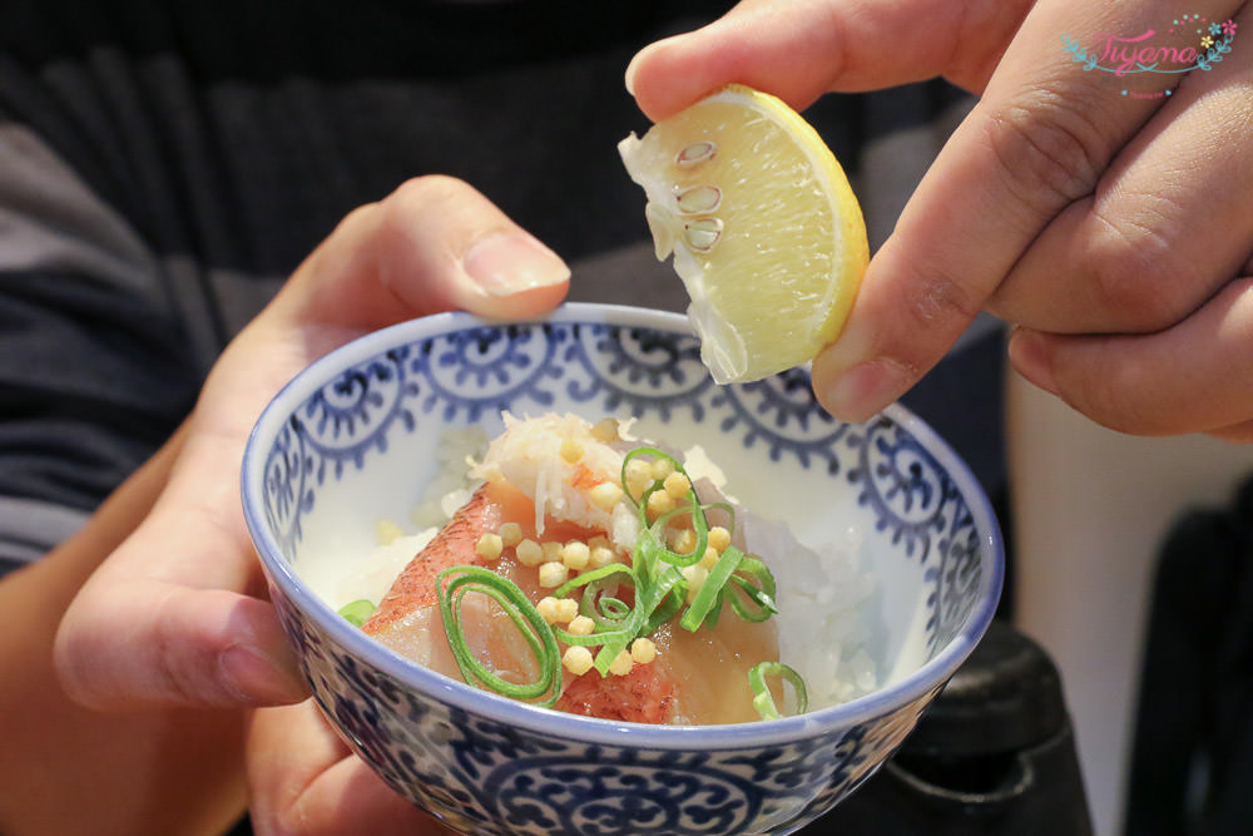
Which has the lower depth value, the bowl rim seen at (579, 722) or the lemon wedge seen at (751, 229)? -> The bowl rim.
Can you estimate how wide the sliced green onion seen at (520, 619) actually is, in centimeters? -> 1.4 cm.
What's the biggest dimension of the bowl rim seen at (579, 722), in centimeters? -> 9.8 cm.
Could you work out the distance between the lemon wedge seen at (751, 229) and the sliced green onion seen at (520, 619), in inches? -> 2.8 in.
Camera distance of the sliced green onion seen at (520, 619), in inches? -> 8.3 in.
